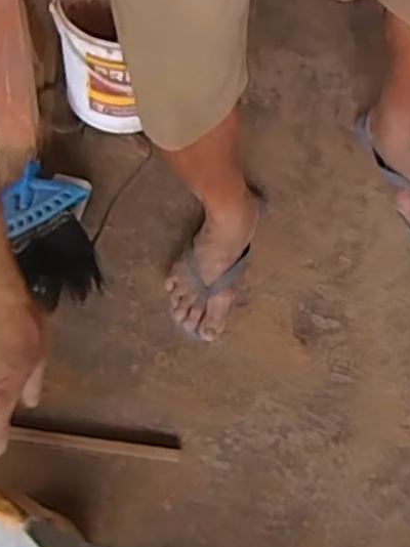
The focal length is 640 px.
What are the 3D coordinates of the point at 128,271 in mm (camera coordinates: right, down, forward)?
(-116, -2, 989)

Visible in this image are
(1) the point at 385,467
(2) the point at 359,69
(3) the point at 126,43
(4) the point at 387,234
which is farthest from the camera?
(2) the point at 359,69

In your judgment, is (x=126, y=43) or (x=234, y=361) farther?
(x=234, y=361)

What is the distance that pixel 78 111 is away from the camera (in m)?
1.06

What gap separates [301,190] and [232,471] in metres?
0.46

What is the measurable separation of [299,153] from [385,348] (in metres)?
0.37

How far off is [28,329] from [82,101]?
0.61 m

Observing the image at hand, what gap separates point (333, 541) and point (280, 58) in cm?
80.0

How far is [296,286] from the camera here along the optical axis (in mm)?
968

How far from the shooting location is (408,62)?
79.9 cm

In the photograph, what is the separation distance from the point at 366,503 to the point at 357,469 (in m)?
0.04

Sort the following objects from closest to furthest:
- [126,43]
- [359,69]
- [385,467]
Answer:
[126,43], [385,467], [359,69]

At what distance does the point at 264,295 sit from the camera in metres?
0.96

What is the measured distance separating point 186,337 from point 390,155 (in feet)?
1.40

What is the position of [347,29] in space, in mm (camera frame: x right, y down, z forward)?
(267, -455, 1180)

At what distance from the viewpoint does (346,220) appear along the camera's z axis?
1.02 metres

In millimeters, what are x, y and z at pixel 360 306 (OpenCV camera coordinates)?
(232, 50, 940)

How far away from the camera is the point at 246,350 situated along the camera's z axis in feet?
3.05

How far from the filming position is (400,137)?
0.98m

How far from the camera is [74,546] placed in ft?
2.15

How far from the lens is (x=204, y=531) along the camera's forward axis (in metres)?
0.83

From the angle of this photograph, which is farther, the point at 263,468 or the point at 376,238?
the point at 376,238

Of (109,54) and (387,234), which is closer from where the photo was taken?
(109,54)
